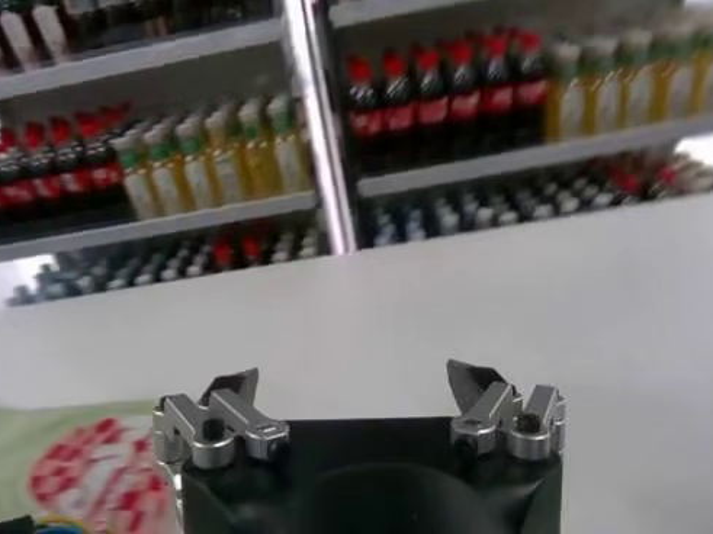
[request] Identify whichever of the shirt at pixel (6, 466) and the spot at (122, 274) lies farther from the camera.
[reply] spot at (122, 274)
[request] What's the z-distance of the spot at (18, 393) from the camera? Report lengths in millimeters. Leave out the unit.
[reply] 426
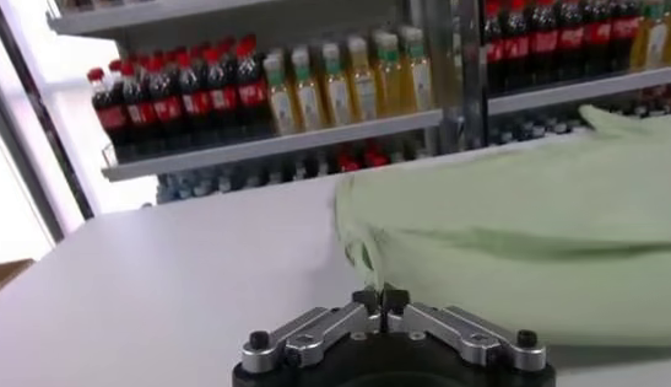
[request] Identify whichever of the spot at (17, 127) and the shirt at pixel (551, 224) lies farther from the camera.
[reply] spot at (17, 127)
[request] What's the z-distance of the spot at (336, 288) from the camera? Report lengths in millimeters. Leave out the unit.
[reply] 330
